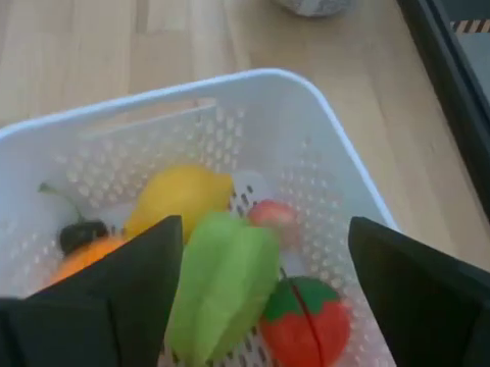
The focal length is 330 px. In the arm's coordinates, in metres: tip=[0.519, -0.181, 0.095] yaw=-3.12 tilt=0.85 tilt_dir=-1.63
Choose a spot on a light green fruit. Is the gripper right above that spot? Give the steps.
Light green fruit: at (225, 280)
Spot straight below the gripper: (242, 269)
Error right in the picture ≈ -0.008 m
Error up in the picture ≈ -0.005 m
Picture right, in the arm's axes = (cos(yaw), sin(yaw)) = (cos(-3.12), sin(-3.12)) = (-1.000, -0.022)
Picture up, in the arm's axes = (-sin(yaw), cos(yaw)) = (0.022, -1.000)
Move = error right × picture right + error up × picture up = -0.008 × (-1.000, -0.022) + (-0.005) × (0.022, -1.000) = (0.008, 0.005) m
Target = tip + move = (0.519, -0.181) + (0.008, 0.005) = (0.527, -0.176) m
Distance to move = √(0.008² + 0.005²) = 0.009 m
Lined up (within 0.02 m)? 0.009 < 0.02, so yes
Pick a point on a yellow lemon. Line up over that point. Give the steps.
Yellow lemon: at (179, 196)
Spot straight below the gripper: (242, 269)
Error right in the picture ≈ -0.031 m
Error up in the picture ≈ 0.037 m
Picture right, in the arm's axes = (cos(yaw), sin(yaw)) = (cos(-3.12), sin(-3.12)) = (-1.000, -0.022)
Picture up, in the arm's axes = (-sin(yaw), cos(yaw)) = (0.022, -1.000)
Move = error right × picture right + error up × picture up = -0.031 × (-1.000, -0.022) + 0.037 × (0.022, -1.000) = (0.032, -0.036) m
Target = tip + move = (0.519, -0.181) + (0.032, -0.036) = (0.551, -0.217) m
Distance to move = √(0.032² + (-0.036)²) = 0.048 m
Lined up to begin with (within 0.02 m)? 0.048 ≥ 0.02, so no
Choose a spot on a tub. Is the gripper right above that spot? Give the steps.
Tub: at (27, 153)
Spot straight below the gripper: (242, 269)
Error right in the picture ≈ -0.093 m
Error up in the picture ≈ 0.039 m
Picture right, in the arm's axes = (cos(yaw), sin(yaw)) = (cos(-3.12), sin(-3.12)) = (-1.000, -0.022)
Picture up, in the arm's axes = (-sin(yaw), cos(yaw)) = (0.022, -1.000)
Move = error right × picture right + error up × picture up = -0.093 × (-1.000, -0.022) + 0.039 × (0.022, -1.000) = (0.094, -0.037) m
Target = tip + move = (0.519, -0.181) + (0.094, -0.037) = (0.613, -0.218) m
Distance to move = √(0.094² + (-0.037)²) = 0.101 m
Lined up (within 0.02 m)? 0.101 ≥ 0.02, so no
